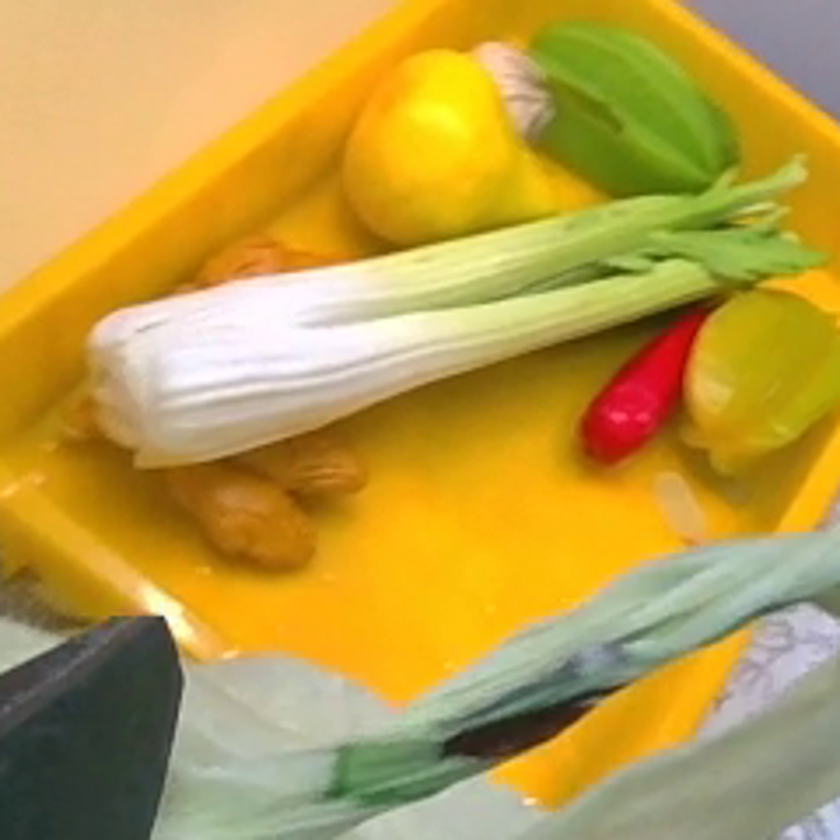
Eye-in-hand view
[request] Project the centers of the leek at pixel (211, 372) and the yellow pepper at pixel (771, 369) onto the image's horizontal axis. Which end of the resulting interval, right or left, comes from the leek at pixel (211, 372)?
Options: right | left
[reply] left
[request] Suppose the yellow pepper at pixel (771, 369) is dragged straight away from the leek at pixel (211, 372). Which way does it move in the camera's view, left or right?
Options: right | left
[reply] right
